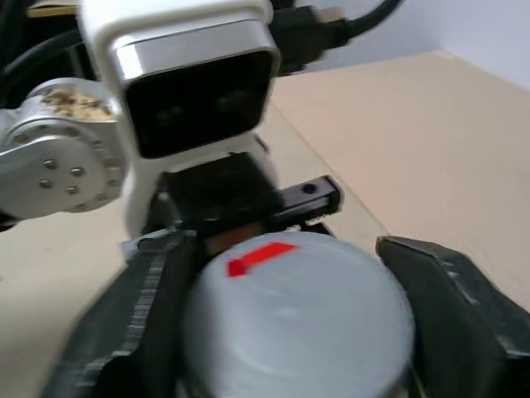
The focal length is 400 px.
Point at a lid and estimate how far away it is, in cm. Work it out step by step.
Location: (295, 320)
Edges: (188, 300), (410, 361)
Apparent size = √((410 − 188)² + (361 − 300)²) = 230 px
Actual size ≈ 4.5 cm
Distance = focal length × actual size / apparent size = 400 × 4.5 / 230 = 7.8 cm
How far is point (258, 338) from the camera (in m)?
0.075
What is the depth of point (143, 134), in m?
0.114
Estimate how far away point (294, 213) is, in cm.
13.7
